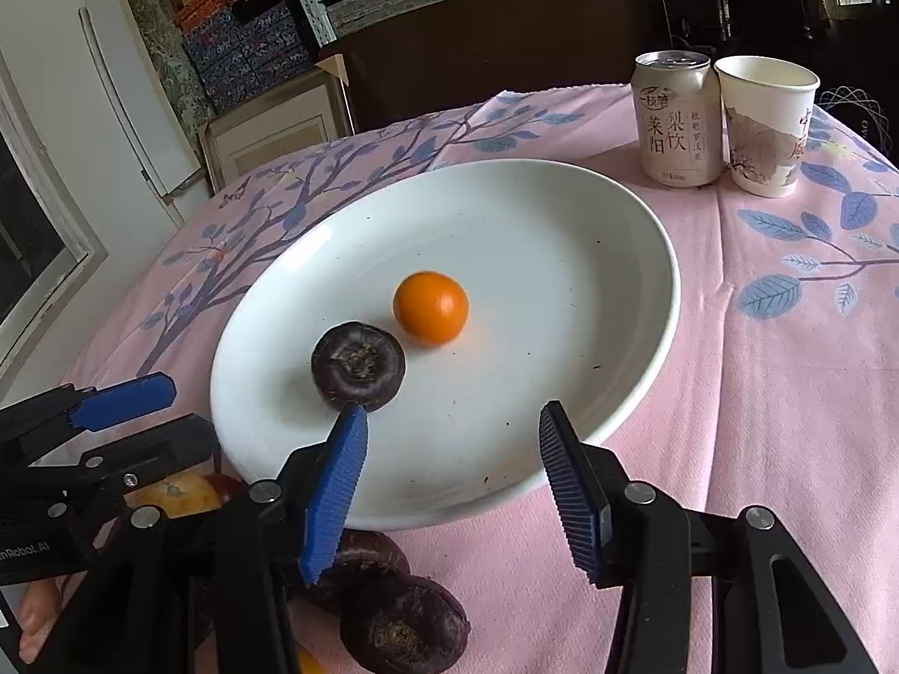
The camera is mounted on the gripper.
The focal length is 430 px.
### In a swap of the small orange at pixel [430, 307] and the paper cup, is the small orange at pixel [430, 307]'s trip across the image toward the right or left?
right

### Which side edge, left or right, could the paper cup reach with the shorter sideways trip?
right

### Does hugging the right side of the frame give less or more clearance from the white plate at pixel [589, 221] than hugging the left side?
less

